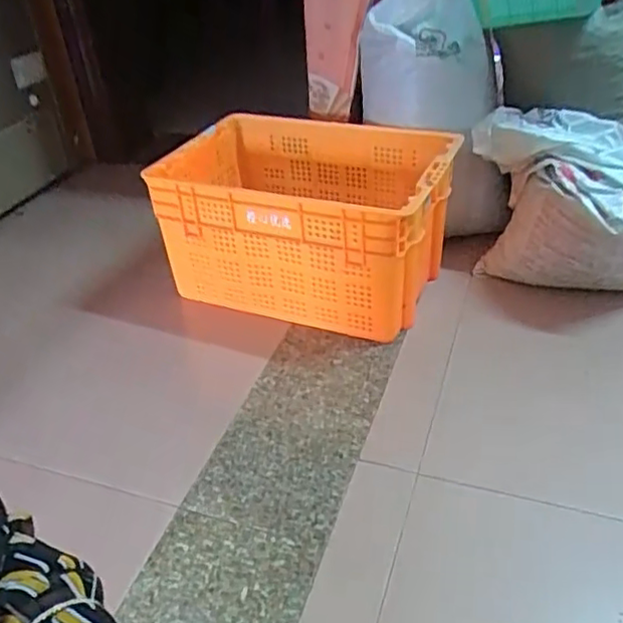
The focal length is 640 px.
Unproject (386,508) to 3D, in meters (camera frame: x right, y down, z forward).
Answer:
(0.129, 0.340, 1.103)

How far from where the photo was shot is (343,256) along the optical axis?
1258 millimetres

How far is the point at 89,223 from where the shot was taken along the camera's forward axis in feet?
5.94

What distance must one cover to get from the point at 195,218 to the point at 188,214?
1.7 centimetres

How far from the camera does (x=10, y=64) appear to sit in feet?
5.68

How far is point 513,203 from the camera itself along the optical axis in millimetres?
1560

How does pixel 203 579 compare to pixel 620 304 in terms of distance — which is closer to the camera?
pixel 203 579

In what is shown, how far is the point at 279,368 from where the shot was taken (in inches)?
52.77

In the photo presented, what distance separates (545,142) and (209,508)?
1.07 metres

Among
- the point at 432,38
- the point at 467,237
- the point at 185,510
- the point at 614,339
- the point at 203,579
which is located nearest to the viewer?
the point at 203,579

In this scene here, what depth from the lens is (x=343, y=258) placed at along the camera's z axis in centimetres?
126.0

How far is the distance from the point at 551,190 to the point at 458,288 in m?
0.33

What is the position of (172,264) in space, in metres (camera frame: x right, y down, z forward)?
(-0.321, -0.108, 1.477)

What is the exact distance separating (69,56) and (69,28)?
0.286 ft

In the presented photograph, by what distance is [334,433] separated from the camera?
116.8cm

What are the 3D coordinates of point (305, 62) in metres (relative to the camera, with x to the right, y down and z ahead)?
(-0.014, -0.632, 1.624)

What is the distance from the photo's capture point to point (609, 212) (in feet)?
4.29

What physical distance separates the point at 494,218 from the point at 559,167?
22.3cm

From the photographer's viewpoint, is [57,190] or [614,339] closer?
[614,339]

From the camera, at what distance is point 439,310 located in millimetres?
1612

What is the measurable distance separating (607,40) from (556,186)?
0.43 m

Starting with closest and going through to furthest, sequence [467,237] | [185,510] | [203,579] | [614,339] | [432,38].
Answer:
[203,579] < [185,510] < [614,339] < [432,38] < [467,237]

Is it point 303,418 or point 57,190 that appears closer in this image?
point 303,418
